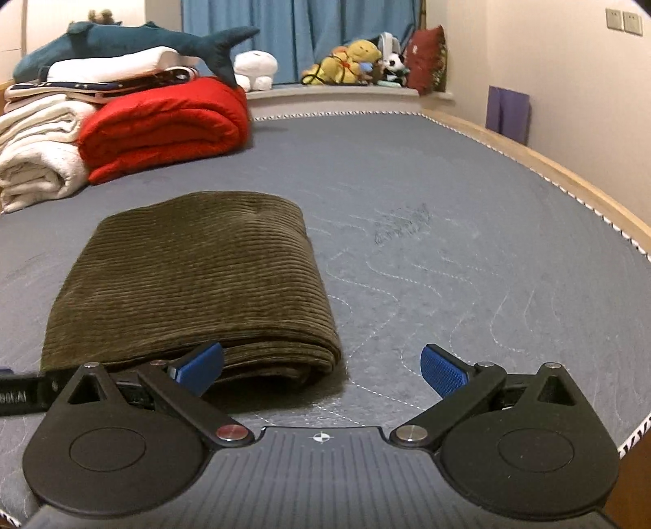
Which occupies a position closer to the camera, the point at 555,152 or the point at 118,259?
the point at 118,259

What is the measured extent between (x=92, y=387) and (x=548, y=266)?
0.491 m

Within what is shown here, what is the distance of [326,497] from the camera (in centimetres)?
4.1

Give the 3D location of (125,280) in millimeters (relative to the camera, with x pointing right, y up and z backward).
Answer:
(-206, -4, -267)

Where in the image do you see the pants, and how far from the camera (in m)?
[195, 285], 0.261 m

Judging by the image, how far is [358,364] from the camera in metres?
0.261

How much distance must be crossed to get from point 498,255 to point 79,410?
17.85 inches

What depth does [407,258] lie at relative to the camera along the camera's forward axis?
385mm

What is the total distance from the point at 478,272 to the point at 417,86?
1320 millimetres

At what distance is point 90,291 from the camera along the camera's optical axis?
0.815ft

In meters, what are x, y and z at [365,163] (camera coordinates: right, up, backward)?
(0.098, 0.273, -0.706)

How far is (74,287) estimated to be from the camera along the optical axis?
0.250 meters

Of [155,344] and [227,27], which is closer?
[155,344]

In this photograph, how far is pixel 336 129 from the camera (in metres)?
1.042

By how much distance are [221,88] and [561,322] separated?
1062 millimetres

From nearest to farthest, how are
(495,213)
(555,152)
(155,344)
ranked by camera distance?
1. (155,344)
2. (495,213)
3. (555,152)

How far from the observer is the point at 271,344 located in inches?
8.35

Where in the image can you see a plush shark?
(134, 41)

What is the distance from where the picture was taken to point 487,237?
423 millimetres
